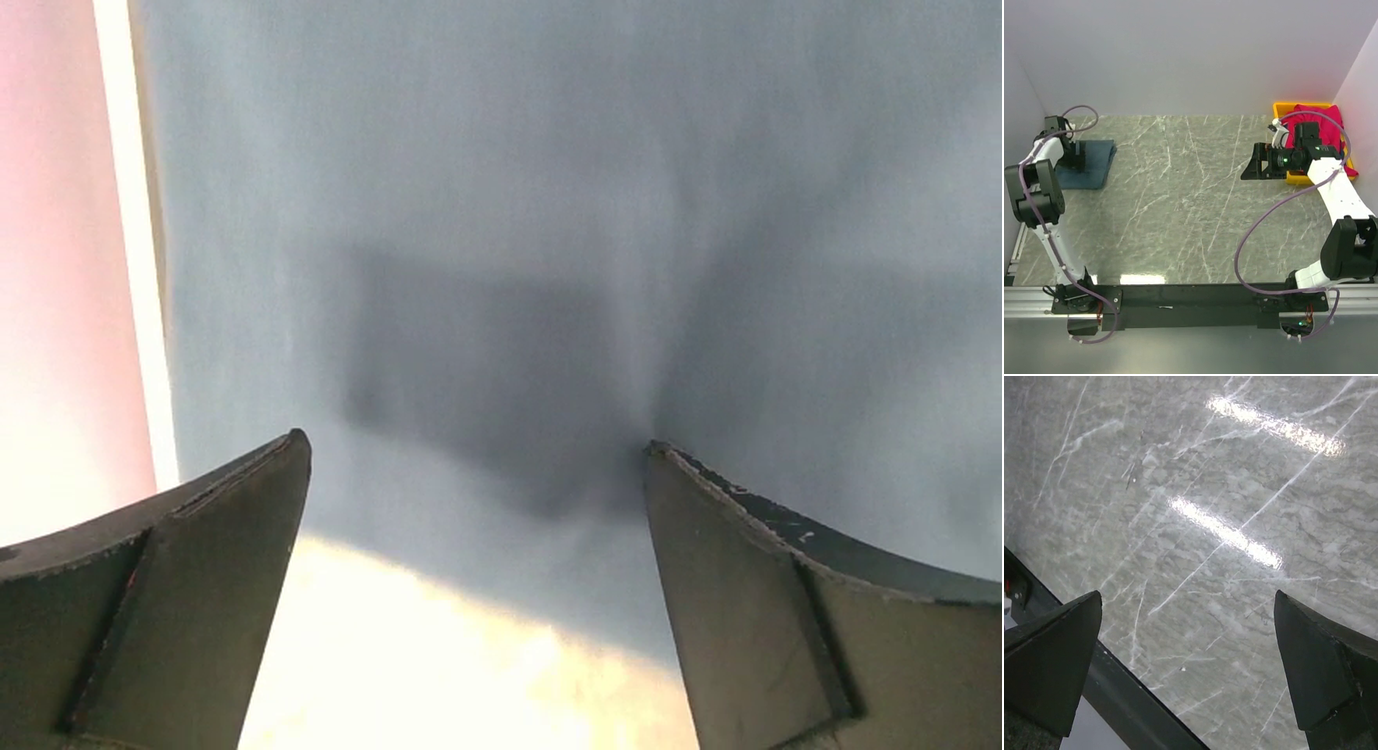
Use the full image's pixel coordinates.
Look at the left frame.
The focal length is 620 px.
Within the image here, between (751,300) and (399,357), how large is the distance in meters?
0.097

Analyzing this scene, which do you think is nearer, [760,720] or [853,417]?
[760,720]

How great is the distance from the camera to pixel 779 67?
133 mm

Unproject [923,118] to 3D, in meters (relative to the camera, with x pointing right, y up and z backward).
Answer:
(0.091, 0.056, -0.130)

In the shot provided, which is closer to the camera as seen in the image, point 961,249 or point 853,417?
point 961,249

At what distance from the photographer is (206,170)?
171 millimetres

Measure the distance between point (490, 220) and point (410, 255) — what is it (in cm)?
2.5

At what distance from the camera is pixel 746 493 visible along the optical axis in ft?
0.351

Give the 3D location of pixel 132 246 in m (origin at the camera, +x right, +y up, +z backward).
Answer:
(-0.113, 0.041, -0.187)

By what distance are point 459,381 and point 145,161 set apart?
11.1cm

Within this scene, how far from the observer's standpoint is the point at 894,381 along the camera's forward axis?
15.2 centimetres

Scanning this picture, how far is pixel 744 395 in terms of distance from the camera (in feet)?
0.533

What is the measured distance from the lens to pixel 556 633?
20.8 cm

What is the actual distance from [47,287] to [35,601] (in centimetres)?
16.9

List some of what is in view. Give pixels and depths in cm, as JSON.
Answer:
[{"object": "cloth", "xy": [517, 235], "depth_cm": 15.9}]

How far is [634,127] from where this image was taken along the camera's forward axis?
0.143m

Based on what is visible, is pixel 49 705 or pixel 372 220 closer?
pixel 49 705

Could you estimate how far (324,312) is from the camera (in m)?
0.181
